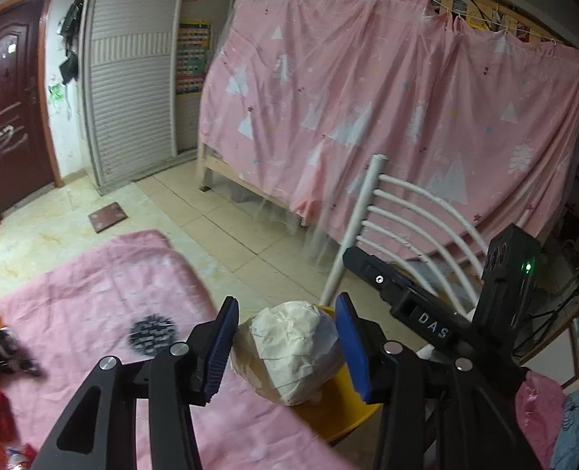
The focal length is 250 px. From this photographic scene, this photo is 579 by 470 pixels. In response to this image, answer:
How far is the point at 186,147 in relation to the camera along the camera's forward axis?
6.911 feet

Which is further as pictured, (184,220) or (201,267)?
(184,220)

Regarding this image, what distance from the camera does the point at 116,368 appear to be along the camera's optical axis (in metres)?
0.059

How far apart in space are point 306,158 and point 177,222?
0.901 m

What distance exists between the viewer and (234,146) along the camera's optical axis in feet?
4.607

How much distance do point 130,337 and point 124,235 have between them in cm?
14.9

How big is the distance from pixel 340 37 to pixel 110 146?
5.638ft

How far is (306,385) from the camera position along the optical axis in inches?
3.67

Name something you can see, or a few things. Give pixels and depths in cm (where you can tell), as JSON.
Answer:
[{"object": "pink table", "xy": [95, 288], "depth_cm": 22.4}, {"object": "yellow bin", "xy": [340, 416]}, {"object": "brown door", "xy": [5, 114]}, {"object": "pink curtain", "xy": [386, 98], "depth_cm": 89.4}, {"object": "crumpled white paper wad", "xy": [291, 351], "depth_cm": 9.5}]

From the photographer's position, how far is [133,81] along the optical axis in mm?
1307

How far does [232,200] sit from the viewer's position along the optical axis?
173.4 cm

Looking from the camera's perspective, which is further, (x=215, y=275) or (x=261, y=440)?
(x=215, y=275)

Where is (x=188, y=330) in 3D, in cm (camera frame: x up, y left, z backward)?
(-9.5, 10.0, -21.9)

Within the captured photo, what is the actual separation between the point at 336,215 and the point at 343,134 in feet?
1.256

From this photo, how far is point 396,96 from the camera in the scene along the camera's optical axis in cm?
86.1

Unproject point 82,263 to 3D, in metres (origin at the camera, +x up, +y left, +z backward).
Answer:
(-0.035, 0.265, -0.236)

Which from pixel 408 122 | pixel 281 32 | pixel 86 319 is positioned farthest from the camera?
pixel 281 32

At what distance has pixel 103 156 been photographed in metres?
1.445
